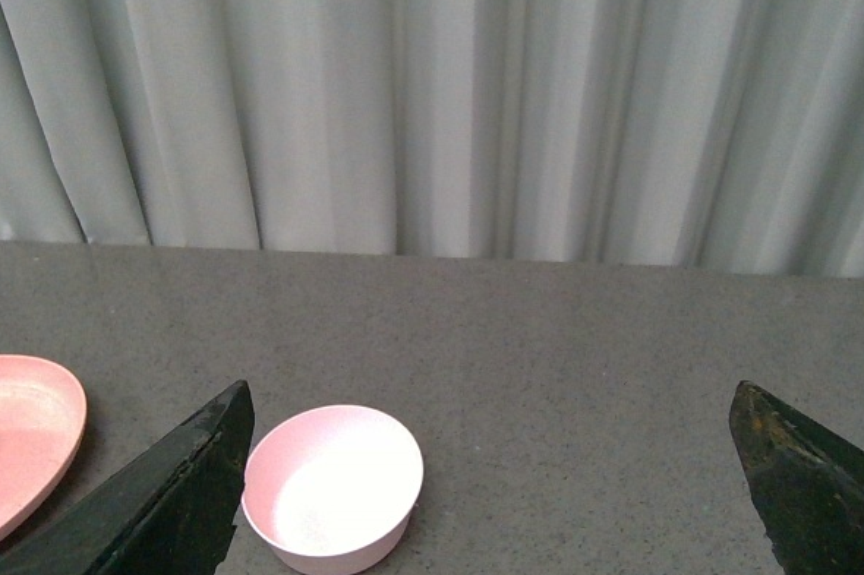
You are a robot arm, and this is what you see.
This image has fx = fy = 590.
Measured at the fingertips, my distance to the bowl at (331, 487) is 14.8 in.
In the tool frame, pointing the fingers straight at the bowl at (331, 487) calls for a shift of 3.3 in to the left and 11.6 in down.
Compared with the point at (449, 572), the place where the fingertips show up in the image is higher.
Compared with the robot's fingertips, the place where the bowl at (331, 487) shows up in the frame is lower.
